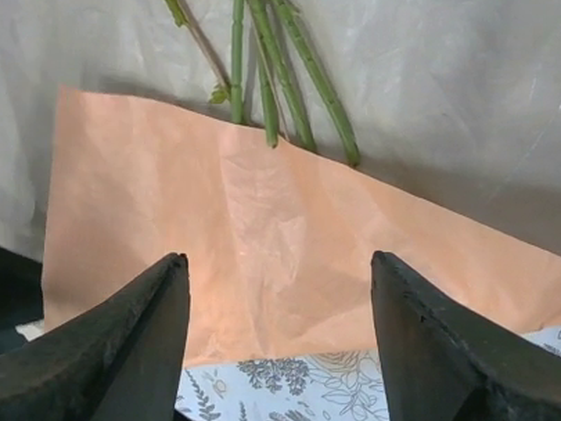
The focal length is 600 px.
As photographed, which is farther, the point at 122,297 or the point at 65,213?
the point at 65,213

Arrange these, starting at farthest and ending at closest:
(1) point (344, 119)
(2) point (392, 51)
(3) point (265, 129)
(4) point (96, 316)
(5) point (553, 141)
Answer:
(3) point (265, 129)
(1) point (344, 119)
(2) point (392, 51)
(5) point (553, 141)
(4) point (96, 316)

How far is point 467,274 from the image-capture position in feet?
0.78

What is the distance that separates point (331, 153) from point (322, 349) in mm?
99

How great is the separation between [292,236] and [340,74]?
0.08 m

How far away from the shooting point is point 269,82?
286 millimetres

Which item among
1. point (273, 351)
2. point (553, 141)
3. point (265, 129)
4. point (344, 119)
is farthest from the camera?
point (273, 351)

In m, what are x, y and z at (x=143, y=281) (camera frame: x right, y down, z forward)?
(-0.028, 0.014, 0.121)

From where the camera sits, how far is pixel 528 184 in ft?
0.77

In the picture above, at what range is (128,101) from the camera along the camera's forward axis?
0.32 metres

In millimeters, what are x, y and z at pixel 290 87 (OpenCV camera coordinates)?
(5, -58, 280)

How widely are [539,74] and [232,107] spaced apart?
0.471ft

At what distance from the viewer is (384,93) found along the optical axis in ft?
0.84

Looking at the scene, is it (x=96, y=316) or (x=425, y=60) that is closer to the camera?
(x=96, y=316)

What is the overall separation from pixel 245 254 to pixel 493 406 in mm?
261

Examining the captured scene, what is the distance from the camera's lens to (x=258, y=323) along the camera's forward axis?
32.7cm

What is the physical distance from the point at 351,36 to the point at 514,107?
75mm

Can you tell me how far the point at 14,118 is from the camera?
1.228 feet

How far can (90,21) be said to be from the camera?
0.34m

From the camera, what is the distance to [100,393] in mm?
79

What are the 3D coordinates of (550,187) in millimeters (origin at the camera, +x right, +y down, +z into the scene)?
(105, -9, 230)

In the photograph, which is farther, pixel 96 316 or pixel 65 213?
pixel 65 213

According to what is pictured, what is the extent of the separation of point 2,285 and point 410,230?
0.22m
